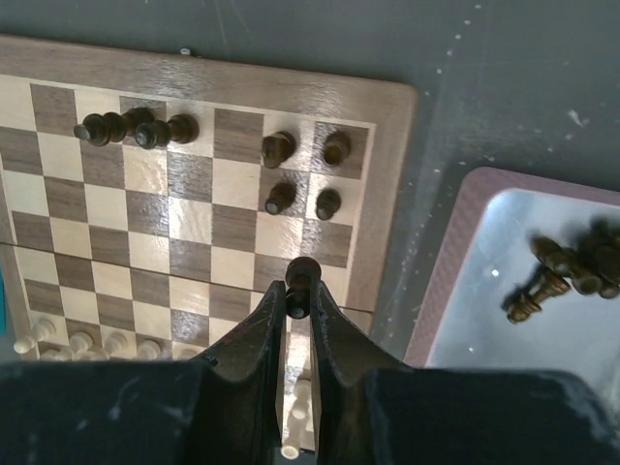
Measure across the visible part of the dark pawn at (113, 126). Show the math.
Actual size ≈ 1.6 cm
Edges: (112, 112), (115, 142)
Apparent size = √((115 - 112)² + (142 - 112)²) = 30 px
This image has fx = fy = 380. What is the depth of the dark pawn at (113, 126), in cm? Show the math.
Distance from the camera = focal length · actual size / apparent size = 380 · 1.6 / 30 = 20.3 cm
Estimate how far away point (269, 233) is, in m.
0.247
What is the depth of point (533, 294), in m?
0.249
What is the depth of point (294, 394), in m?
0.294
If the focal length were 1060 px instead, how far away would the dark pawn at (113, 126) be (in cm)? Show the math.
Distance from the camera = focal length · actual size / apparent size = 1060 · 1.6 / 30 = 56.5 cm
